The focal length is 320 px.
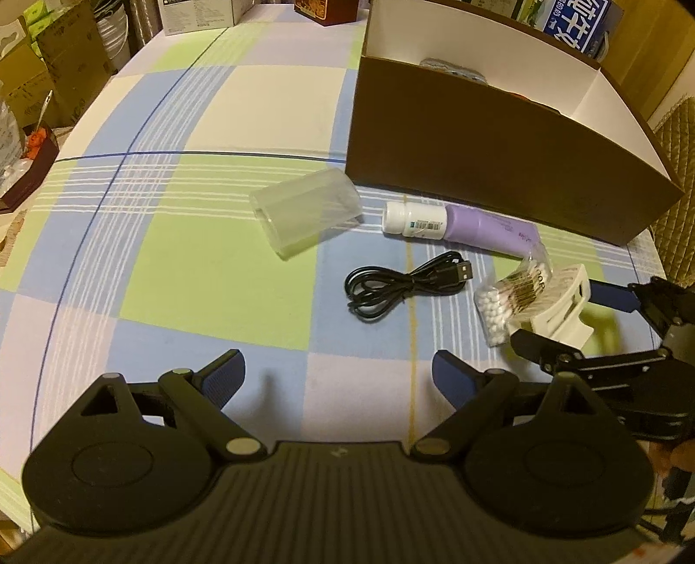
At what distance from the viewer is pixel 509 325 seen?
0.196 meters

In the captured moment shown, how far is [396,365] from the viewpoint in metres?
0.207

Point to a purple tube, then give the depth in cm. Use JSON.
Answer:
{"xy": [478, 226], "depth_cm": 23.3}

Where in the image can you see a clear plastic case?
(306, 211)

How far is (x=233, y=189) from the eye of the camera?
260 mm

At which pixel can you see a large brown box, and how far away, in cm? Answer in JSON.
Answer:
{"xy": [478, 139], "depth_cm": 20.4}

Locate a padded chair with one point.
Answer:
[678,143]

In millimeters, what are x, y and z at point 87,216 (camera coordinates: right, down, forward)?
(-242, -56, 237)

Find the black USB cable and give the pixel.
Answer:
(404, 284)

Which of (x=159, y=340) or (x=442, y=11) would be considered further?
(x=442, y=11)

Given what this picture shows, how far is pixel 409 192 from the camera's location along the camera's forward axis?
274 mm

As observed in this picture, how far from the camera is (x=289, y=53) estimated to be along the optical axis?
0.367 metres

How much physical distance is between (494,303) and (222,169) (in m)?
0.252

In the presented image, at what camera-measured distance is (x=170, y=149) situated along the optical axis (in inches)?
10.91

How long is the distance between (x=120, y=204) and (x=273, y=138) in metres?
0.160

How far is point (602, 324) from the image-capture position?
231mm

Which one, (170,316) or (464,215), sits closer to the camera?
(170,316)

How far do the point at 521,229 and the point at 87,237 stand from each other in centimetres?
38.9

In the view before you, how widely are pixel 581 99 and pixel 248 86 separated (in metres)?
0.478

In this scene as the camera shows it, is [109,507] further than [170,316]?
No

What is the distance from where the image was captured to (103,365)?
7.22 inches

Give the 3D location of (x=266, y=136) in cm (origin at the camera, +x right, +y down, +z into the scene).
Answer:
(-7.1, -13.5, 29.0)
